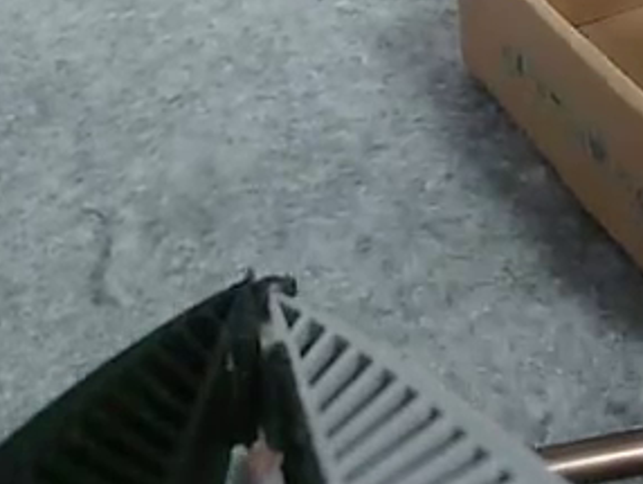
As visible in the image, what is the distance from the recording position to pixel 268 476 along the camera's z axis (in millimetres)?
229

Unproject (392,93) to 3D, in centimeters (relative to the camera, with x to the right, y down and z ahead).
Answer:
(2.4, -5.0, 33.9)

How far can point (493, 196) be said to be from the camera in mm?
296

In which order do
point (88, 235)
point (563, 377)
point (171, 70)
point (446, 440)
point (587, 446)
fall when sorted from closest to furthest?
1. point (446, 440)
2. point (587, 446)
3. point (563, 377)
4. point (88, 235)
5. point (171, 70)

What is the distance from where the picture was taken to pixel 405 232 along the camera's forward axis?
0.951ft

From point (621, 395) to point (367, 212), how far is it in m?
0.090

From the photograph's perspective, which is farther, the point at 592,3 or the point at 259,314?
the point at 592,3

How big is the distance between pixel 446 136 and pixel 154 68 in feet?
0.376

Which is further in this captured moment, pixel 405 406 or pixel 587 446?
pixel 587 446

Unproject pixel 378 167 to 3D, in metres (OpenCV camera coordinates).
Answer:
(0.018, -0.023, 0.312)

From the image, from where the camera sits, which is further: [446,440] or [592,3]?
[592,3]

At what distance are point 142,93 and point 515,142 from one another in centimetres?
13.3

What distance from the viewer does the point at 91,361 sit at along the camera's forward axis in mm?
269

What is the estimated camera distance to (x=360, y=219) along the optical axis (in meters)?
0.296

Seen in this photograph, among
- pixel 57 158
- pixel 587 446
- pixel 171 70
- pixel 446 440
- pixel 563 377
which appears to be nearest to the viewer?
pixel 446 440

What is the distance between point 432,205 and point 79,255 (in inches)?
4.10

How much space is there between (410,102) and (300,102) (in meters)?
0.037

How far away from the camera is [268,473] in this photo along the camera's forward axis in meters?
0.229

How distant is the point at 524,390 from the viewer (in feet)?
0.812

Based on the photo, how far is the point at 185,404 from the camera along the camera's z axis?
0.111 metres

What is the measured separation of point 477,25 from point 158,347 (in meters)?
0.225

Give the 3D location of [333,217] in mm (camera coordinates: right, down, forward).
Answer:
(4, -7, 298)

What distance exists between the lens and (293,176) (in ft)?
1.027
